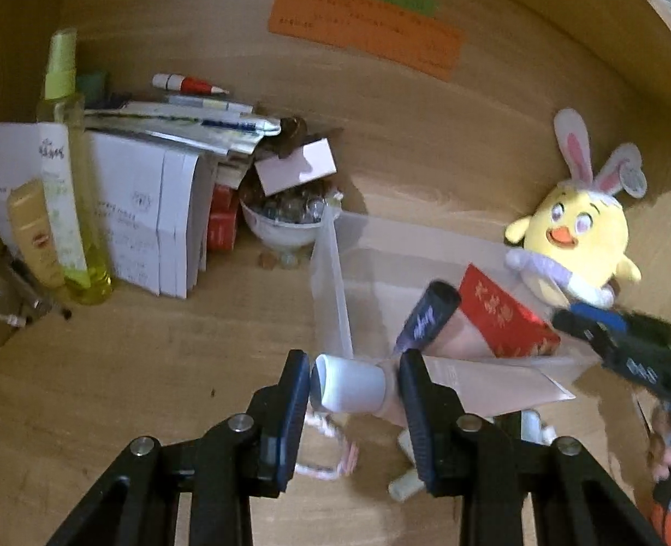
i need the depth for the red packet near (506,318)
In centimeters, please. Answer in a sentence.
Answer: The red packet near (506,318) lies at roughly 28.9 cm from the camera.
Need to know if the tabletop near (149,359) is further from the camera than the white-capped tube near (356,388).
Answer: Yes.
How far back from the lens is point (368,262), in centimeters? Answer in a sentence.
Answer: From where the picture was taken, point (368,262) is about 33.6 cm away.
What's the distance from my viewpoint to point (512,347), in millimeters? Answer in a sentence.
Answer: The camera is separated from point (512,347) by 277 mm.
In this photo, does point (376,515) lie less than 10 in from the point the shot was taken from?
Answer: Yes.
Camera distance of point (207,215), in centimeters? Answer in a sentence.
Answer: Point (207,215) appears at a camera distance of 27.6 cm.
